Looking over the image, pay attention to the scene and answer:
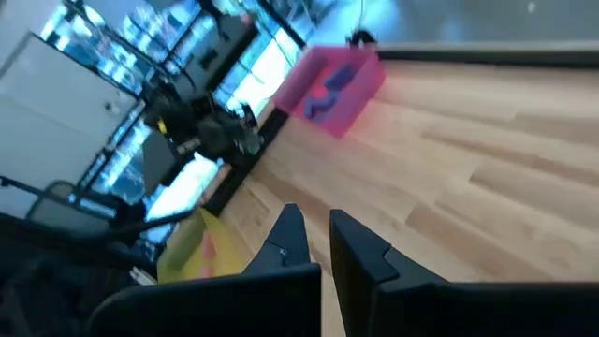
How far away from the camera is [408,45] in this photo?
1.991 feet

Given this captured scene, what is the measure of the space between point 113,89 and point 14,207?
137.5 cm

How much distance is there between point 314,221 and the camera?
55.9cm

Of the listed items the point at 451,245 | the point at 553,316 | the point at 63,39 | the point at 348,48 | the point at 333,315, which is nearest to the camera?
the point at 553,316

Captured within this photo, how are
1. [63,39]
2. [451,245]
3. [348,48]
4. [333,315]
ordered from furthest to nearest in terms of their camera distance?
[63,39]
[348,48]
[333,315]
[451,245]

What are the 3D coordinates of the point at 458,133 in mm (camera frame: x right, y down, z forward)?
(224, -53, 446)

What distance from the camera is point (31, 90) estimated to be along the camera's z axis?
2.564 m

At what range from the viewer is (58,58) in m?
2.583

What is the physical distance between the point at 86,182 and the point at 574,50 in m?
3.576

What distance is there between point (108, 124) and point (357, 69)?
2982 mm

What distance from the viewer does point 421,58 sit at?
1.876 ft

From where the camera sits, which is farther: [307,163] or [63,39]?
[63,39]

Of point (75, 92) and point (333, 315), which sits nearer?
point (333, 315)

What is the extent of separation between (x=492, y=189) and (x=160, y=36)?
3.148 meters

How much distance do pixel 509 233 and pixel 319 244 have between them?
11.03 inches

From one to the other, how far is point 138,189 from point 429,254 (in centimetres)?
326.1

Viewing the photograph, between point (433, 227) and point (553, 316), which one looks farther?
point (433, 227)

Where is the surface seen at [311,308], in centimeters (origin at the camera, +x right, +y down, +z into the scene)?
(0.1, 2.3, 4.9)

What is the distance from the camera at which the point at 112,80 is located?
2808 millimetres

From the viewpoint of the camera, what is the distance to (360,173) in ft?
1.772

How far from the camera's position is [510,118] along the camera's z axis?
40.3 centimetres

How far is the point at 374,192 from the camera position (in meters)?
0.497

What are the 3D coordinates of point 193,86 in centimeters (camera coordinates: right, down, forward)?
(-41.2, -30.4, 111.1)
